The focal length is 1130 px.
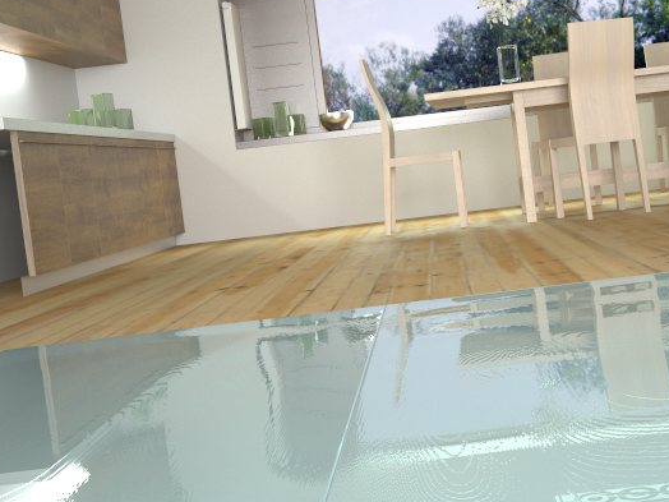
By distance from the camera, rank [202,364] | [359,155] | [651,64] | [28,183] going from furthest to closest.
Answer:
[359,155], [651,64], [28,183], [202,364]

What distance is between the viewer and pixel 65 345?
3300 mm

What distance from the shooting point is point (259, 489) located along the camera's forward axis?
59.1 inches

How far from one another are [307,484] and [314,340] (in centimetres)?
127

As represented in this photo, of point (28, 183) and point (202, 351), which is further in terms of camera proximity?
point (28, 183)

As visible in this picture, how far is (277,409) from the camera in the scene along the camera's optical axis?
2002 millimetres

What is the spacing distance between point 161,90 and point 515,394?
6755 mm

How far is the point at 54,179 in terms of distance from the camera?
18.6ft

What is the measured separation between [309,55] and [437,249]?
12.6ft

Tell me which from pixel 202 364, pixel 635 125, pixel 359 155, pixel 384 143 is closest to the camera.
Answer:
pixel 202 364

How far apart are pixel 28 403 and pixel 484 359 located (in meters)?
0.95

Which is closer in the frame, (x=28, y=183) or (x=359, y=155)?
(x=28, y=183)

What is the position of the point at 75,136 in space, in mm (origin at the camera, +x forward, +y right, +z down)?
(6085, -1347, -605)

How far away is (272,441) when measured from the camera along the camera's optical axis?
5.79 ft

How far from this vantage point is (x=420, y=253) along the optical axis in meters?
4.95

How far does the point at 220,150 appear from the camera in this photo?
27.2 feet

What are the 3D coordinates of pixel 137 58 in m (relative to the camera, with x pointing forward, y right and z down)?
(8.29, -1.41, -1.39)

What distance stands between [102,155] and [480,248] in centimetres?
262

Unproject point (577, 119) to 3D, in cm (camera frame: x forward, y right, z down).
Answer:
(576, 126, -68)

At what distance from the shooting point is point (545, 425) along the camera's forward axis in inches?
63.9

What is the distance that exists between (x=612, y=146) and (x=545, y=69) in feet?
4.64

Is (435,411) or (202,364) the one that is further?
(202,364)

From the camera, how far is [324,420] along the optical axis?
6.10 ft
